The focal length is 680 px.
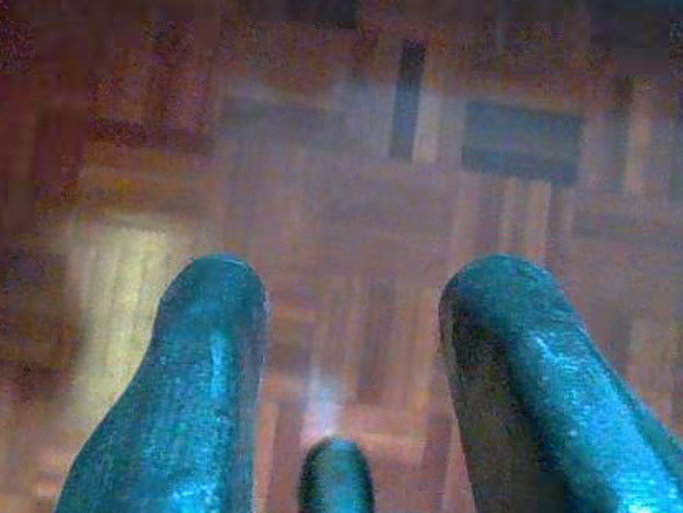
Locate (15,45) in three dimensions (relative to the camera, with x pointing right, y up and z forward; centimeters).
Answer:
(-31.9, 20.7, 63.2)

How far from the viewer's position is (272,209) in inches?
25.89

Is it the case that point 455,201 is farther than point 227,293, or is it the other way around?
point 455,201

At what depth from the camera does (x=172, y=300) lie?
85 millimetres

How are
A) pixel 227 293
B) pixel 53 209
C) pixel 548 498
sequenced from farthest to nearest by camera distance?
pixel 53 209, pixel 227 293, pixel 548 498

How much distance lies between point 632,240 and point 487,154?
17.4 centimetres

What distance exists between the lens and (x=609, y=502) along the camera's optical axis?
0.06 m

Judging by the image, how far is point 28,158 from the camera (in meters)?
0.63

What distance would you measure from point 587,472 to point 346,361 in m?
0.60

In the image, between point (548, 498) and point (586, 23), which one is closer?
point (548, 498)

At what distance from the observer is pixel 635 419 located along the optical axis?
0.06m

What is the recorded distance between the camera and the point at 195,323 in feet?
0.24

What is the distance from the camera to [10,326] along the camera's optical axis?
2.036 feet

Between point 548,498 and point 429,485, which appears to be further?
point 429,485

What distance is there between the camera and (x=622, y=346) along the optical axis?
686 mm

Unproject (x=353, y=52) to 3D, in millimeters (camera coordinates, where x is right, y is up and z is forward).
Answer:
(12, 207, 675)

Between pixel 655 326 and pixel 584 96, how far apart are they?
0.25 m

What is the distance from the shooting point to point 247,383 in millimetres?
74

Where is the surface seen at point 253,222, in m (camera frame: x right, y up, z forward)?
(-0.087, 0.033, 0.655)

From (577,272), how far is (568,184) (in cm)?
9.0

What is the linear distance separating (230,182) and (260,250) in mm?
74

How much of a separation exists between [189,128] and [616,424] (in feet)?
2.08

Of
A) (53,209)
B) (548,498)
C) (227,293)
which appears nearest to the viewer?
(548,498)
